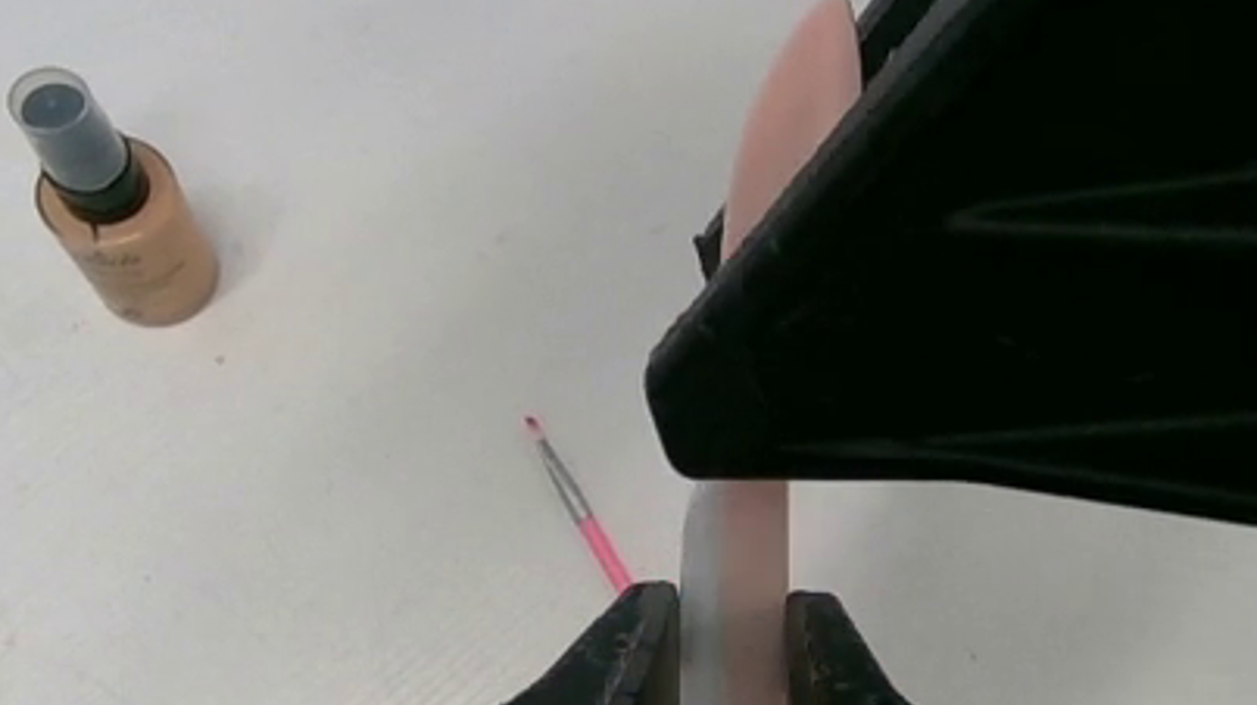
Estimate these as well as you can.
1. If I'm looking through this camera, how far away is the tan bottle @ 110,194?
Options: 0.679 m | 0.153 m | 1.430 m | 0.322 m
0.322 m
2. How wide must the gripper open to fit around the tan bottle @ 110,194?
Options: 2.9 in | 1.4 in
1.4 in
